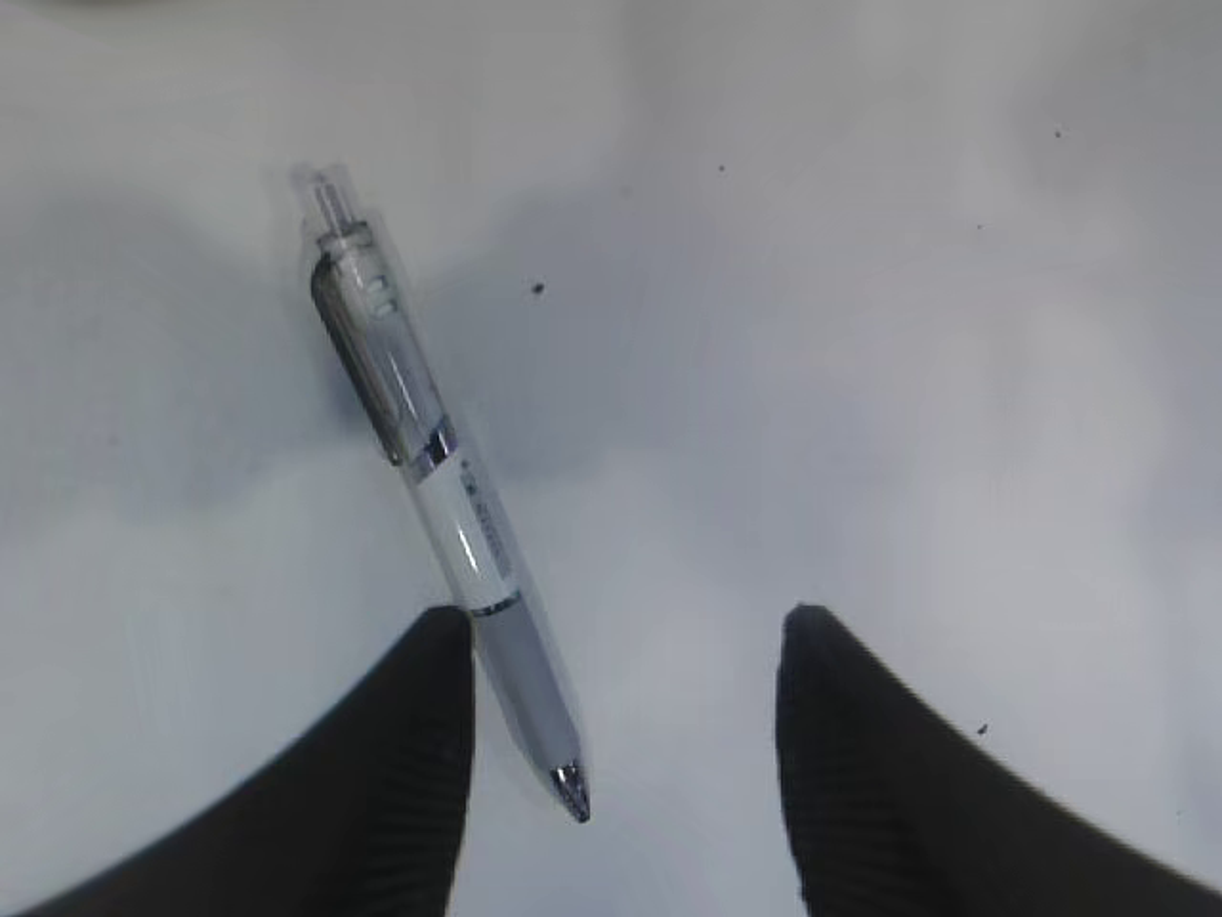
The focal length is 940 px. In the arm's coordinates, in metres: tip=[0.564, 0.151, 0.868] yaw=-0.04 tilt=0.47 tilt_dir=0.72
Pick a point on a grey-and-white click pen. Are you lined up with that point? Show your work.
Grey-and-white click pen: at (447, 507)
Going straight down, the gripper lands at: (490, 558)
Gap right in the image ≈ -0.008 m
Gap up in the image ≈ 0.011 m
Image right, in the arm's axes = (cos(yaw), sin(yaw)) = (cos(-0.04), sin(-0.04)) = (0.999, -0.040)
Image up, in the arm's axes = (-sin(yaw), cos(yaw)) = (0.040, 0.999)
Move = gap right · image right + gap up · image up = -0.008 · (0.999, -0.040) + 0.011 · (0.040, 0.999) = (-0.008, 0.011) m
Goal = tip + move = (0.564, 0.151) + (-0.008, 0.011) = (0.556, 0.162) m
Distance to move = √((-0.008)² + 0.011²) = 0.014 m
Lined up (within 0.02 m)? 0.014 < 0.02, so yes
